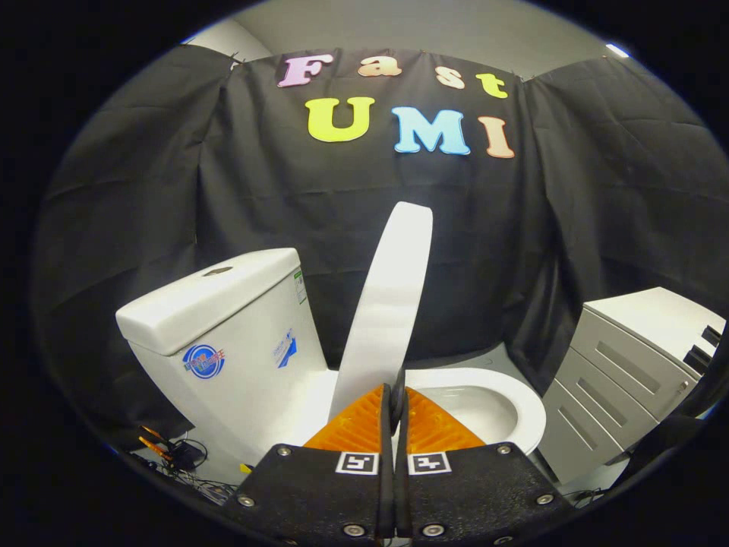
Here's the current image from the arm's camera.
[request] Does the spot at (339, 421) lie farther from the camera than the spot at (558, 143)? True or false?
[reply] False
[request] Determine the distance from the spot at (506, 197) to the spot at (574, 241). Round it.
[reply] 0.42 metres
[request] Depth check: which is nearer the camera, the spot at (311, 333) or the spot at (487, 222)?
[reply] The spot at (311, 333)
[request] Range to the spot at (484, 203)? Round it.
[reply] 1.03 metres
